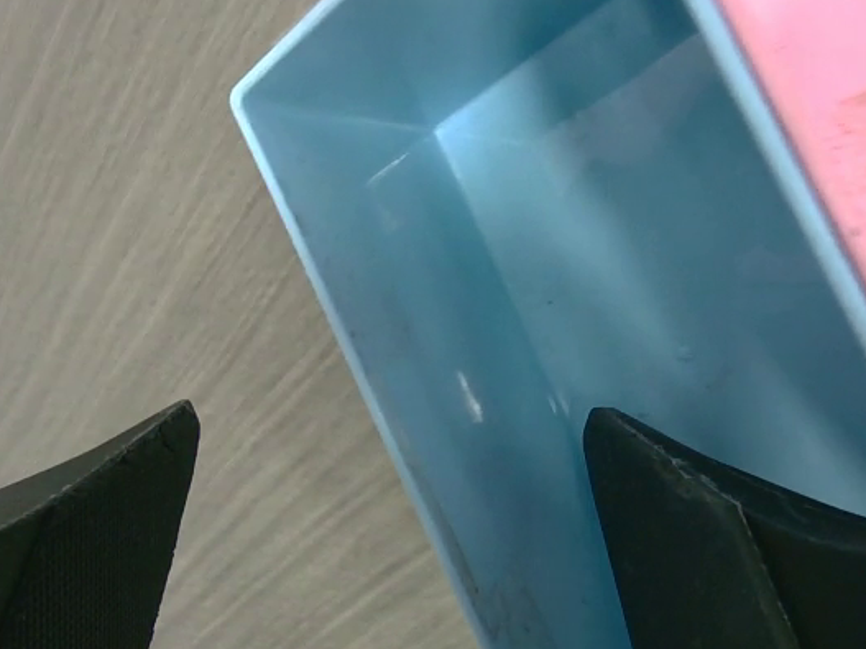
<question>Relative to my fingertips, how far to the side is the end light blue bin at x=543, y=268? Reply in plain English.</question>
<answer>0.037 m to the right, roughly.</answer>
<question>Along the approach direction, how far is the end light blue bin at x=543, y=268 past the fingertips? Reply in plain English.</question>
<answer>Roughly 0.038 m ahead of the tips.</answer>
